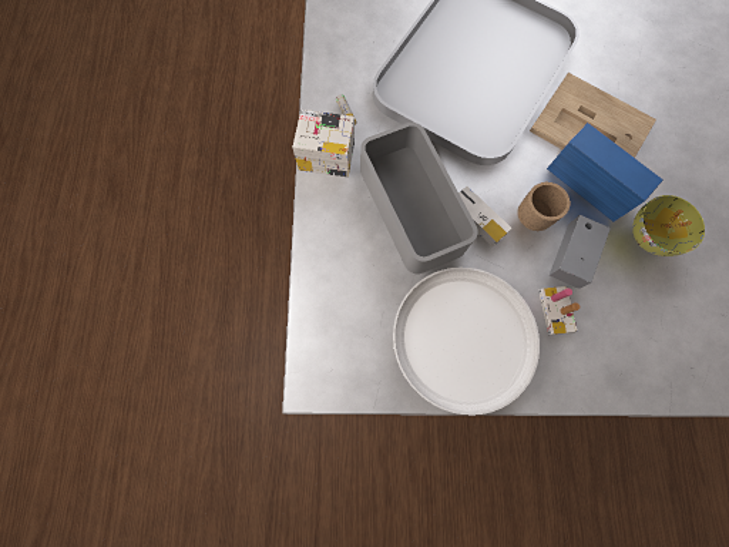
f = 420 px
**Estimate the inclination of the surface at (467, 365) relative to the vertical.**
90 degrees

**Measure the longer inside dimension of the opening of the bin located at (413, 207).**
0.177 metres

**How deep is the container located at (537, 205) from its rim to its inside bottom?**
0.041 metres

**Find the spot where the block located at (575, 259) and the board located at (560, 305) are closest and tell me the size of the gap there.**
0.007 metres

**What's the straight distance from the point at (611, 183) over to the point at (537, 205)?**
0.094 metres

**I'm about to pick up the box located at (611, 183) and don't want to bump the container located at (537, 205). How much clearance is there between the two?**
0.040 metres

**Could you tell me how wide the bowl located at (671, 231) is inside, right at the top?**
0.079 metres

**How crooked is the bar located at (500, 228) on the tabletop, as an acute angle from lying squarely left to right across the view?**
48 degrees

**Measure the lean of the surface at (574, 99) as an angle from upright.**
89 degrees

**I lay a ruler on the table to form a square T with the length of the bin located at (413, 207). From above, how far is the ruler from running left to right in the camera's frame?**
27 degrees

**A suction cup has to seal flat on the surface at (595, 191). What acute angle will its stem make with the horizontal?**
0 degrees

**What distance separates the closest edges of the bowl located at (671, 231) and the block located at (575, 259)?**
0.035 metres

